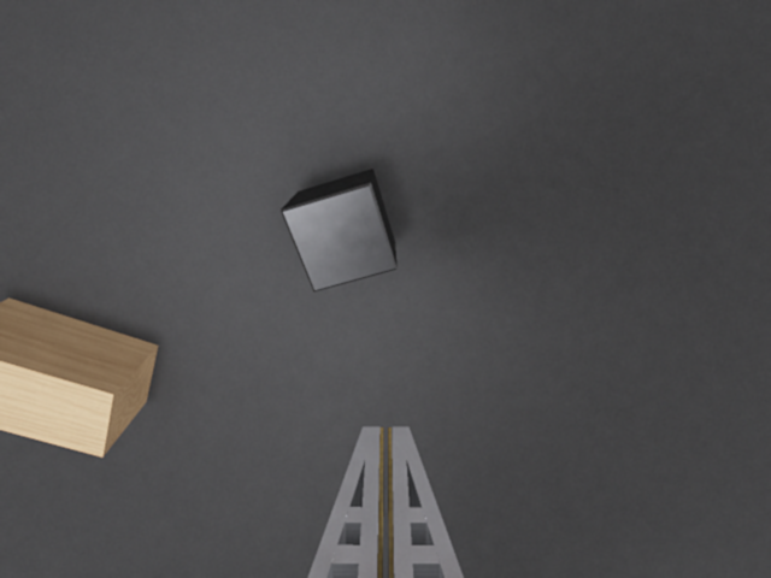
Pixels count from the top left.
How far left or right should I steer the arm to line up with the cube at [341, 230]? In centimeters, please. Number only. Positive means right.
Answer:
-1.6
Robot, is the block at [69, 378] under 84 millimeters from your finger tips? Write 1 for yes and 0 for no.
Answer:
0
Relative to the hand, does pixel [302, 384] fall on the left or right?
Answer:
left
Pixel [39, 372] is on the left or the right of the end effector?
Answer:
left
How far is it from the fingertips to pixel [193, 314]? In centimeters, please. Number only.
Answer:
13.6
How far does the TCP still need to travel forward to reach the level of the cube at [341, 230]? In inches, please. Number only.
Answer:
2.6
